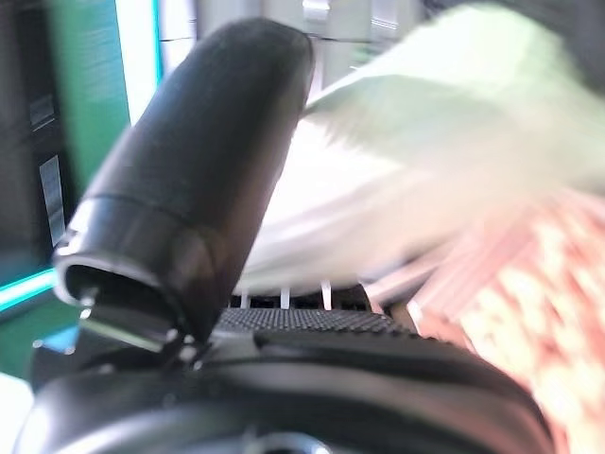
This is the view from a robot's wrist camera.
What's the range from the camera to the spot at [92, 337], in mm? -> 49 millimeters from the camera.
